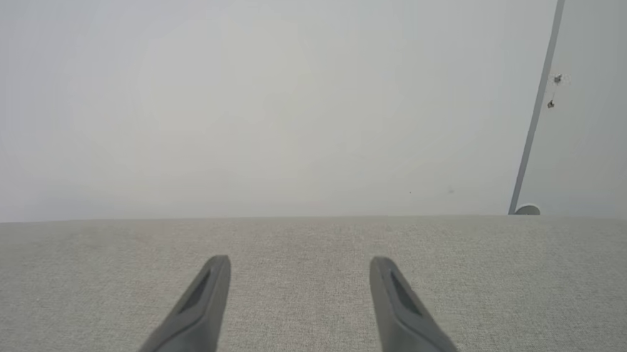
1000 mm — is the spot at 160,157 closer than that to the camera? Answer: yes
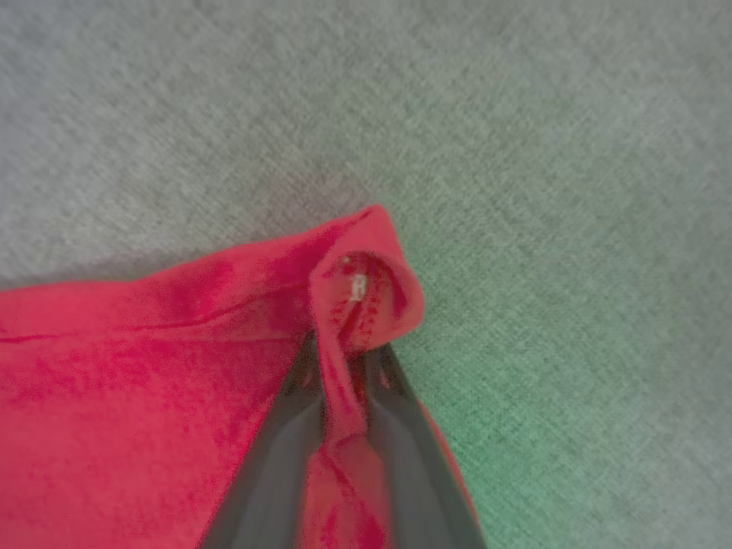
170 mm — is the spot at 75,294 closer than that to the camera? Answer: yes
